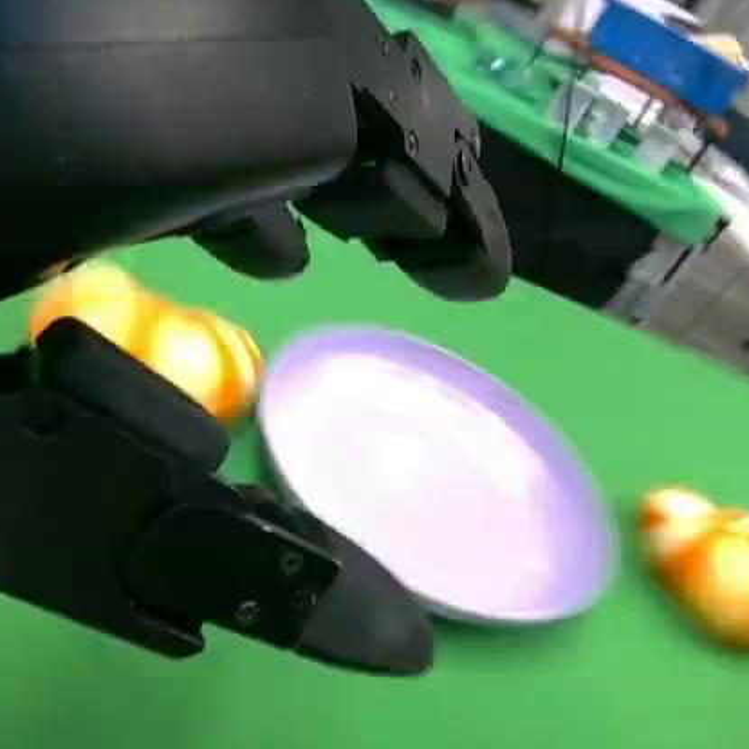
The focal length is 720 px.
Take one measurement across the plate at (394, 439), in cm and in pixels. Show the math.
True size ≈ 19.3 cm
Edges: (285, 350), (596, 600)
Apparent size = √((596 − 285)² + (600 − 350)²) = 399 px
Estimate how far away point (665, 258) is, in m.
1.029
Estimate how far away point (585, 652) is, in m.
0.322
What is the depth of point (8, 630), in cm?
22.3
